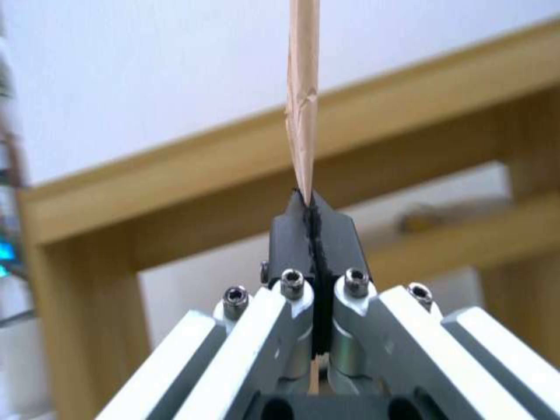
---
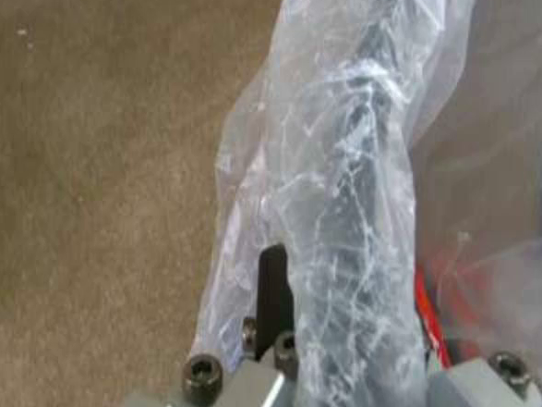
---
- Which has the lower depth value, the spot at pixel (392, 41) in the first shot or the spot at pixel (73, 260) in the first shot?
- the spot at pixel (73, 260) in the first shot
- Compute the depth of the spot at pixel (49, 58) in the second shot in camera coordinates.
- ~66 centimeters
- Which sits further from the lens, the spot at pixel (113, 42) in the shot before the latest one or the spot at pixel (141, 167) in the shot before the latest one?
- the spot at pixel (113, 42) in the shot before the latest one
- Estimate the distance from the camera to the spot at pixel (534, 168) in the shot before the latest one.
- ~85 centimeters
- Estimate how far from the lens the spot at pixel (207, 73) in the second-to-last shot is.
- ~126 centimeters
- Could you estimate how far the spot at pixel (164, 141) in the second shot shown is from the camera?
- ~61 centimeters
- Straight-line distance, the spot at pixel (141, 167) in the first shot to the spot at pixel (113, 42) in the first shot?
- ~93 centimeters
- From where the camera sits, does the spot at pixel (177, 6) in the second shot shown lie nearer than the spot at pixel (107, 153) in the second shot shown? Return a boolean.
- false
